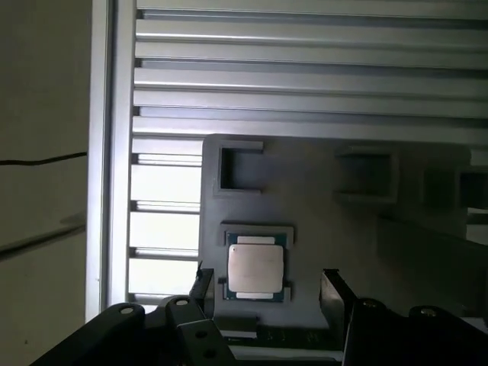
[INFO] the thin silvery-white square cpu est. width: 4.2 centimetres.
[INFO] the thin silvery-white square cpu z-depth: 23.0 centimetres.
